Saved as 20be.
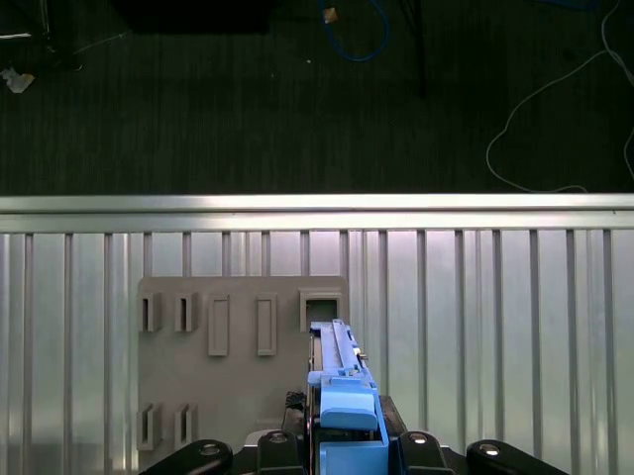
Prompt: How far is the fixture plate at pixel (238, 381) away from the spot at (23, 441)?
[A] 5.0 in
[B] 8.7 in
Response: B

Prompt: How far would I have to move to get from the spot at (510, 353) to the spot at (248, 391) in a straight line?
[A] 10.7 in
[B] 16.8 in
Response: A

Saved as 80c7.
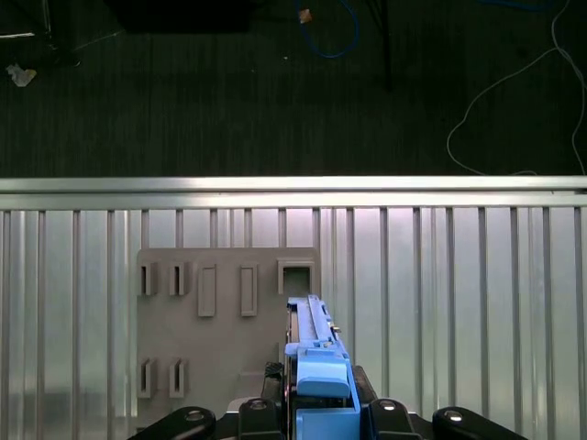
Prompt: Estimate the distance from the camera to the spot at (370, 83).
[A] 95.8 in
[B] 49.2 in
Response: B

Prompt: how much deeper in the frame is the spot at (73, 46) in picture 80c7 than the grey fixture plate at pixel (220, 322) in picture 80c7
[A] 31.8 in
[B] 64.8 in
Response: A

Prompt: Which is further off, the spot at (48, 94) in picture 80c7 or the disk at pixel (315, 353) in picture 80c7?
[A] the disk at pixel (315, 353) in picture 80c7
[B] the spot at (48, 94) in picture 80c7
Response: B

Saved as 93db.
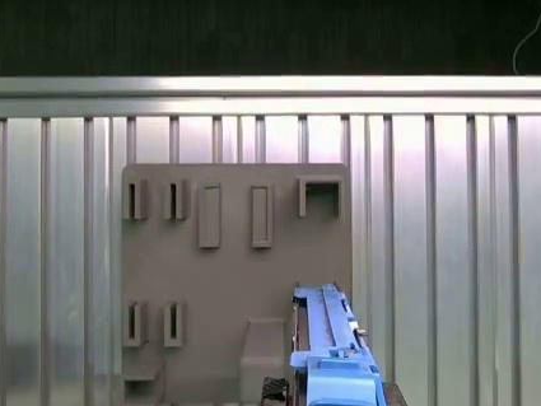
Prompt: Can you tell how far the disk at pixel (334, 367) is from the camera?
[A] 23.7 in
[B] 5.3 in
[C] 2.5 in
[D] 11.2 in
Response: B

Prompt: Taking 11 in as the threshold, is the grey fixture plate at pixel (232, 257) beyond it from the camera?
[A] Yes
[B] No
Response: A

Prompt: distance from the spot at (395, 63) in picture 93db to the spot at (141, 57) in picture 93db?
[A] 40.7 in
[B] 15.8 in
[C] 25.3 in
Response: C

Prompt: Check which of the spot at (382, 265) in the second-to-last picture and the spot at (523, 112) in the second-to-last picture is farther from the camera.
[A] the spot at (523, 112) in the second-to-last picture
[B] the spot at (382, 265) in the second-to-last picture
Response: A

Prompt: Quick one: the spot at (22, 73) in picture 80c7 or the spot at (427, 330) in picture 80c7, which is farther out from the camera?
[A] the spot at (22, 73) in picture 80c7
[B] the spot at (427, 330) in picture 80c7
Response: A

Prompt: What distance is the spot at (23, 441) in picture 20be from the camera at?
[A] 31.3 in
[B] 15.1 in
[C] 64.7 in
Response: B

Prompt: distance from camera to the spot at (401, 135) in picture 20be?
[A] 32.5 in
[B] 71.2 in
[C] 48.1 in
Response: C

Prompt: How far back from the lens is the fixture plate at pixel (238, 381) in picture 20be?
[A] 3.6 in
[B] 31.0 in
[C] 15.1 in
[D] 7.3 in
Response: C

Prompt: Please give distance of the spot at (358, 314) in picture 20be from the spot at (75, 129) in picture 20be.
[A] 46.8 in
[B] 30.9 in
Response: A

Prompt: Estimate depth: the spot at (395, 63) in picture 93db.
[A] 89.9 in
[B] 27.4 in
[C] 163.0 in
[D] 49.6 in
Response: D

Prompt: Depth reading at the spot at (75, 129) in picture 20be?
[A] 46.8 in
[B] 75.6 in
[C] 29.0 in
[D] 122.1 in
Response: A

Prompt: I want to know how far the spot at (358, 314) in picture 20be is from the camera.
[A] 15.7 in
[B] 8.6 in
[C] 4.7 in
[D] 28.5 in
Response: A

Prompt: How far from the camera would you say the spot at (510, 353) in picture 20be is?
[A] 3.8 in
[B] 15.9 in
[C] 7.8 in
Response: B

